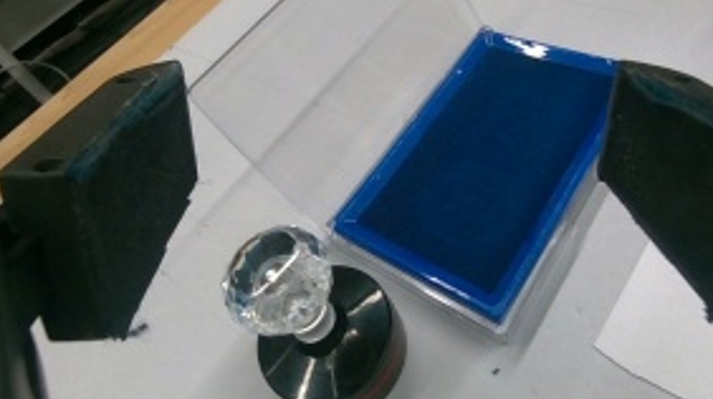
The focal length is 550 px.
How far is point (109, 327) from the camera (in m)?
0.074
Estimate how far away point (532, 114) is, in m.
0.245
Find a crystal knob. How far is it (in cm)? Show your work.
Location: (276, 281)
Opposite edges: (223, 285), (329, 285)
Span in the image = 329 - 223 = 106 px
Real span: about 3.2 cm
Distance from the camera = focal length * real span / span in the image = 550 * 3.2 / 106 = 16.6 cm
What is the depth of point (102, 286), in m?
0.072
